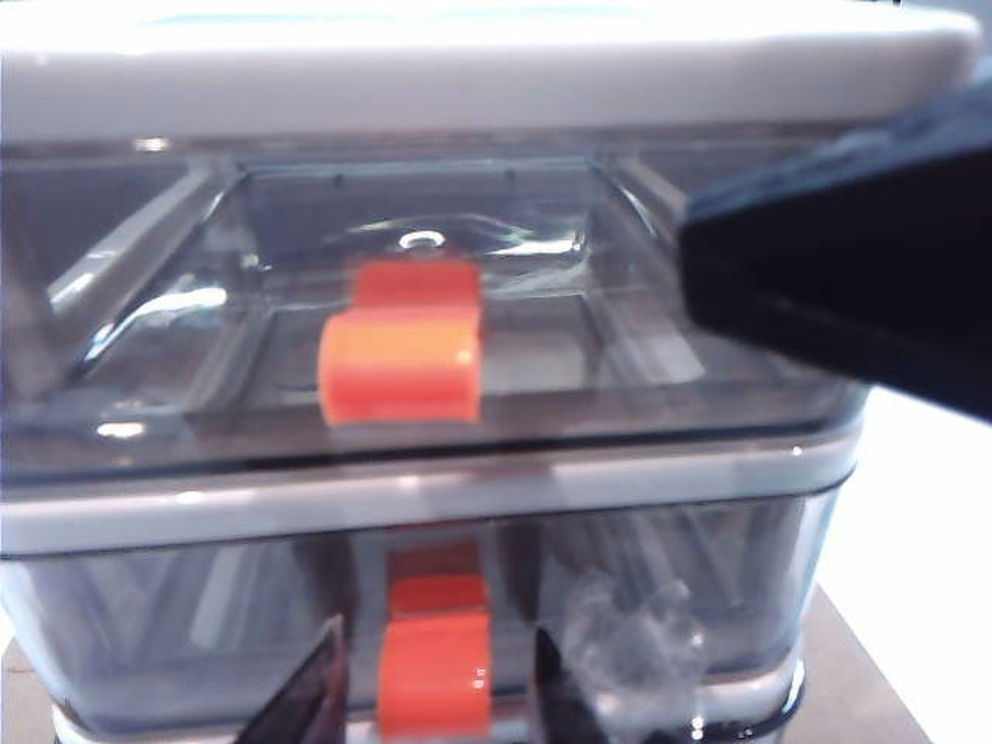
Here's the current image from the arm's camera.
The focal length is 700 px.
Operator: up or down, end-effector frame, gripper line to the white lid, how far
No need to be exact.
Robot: 7 centimeters up
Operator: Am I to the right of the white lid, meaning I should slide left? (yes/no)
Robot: Yes
